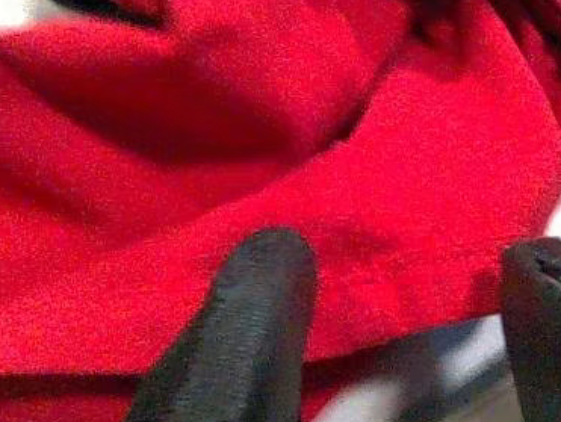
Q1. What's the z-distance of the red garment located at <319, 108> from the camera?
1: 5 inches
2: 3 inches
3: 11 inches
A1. 1

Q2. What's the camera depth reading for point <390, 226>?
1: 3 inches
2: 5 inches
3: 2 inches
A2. 2

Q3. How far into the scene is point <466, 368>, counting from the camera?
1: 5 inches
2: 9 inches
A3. 1

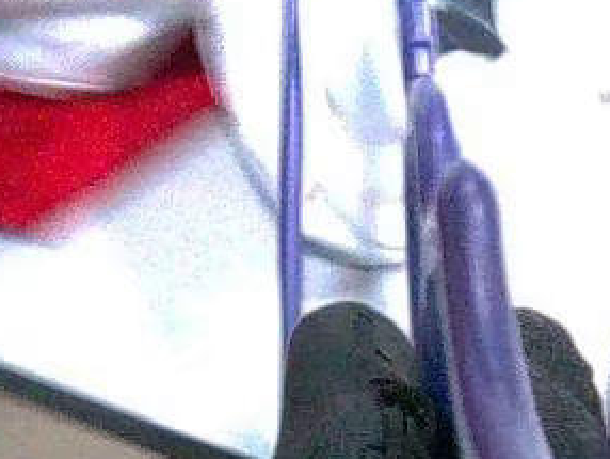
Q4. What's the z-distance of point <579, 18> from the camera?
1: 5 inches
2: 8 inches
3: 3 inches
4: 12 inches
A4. 2

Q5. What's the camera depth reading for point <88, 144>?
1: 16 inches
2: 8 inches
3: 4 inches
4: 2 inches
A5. 2

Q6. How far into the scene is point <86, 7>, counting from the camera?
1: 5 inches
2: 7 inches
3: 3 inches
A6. 2

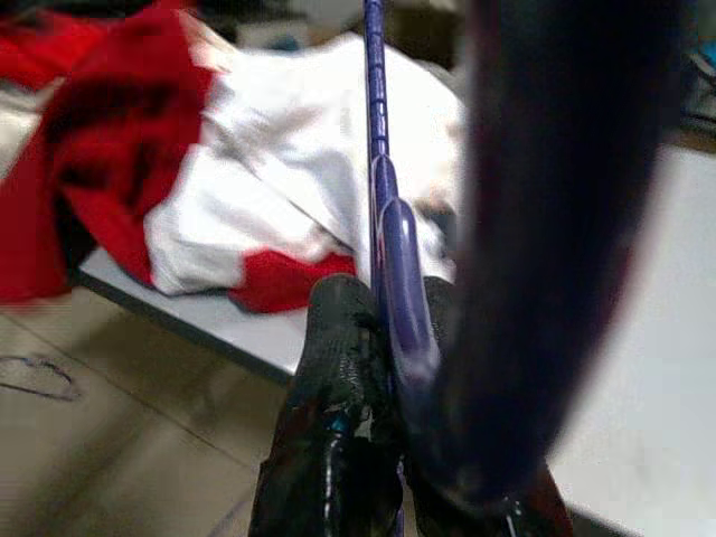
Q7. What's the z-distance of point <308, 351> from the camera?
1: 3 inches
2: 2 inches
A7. 1

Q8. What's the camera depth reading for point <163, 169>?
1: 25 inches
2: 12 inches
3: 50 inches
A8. 2

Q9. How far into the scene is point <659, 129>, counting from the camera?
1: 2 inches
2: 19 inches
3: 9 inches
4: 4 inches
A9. 1

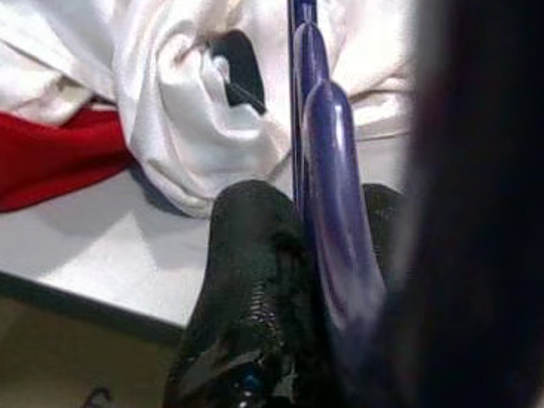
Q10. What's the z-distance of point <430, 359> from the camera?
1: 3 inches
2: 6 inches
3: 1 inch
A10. 1

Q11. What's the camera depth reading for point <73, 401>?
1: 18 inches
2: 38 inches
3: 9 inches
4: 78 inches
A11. 2

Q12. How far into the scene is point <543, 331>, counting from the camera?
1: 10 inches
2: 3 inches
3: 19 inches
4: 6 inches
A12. 2

